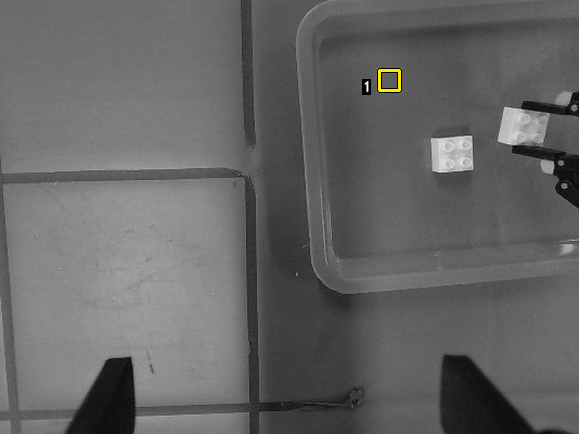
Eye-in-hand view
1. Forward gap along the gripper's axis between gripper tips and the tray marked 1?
13.1 inches
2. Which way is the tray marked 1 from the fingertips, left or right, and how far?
4.6 inches right
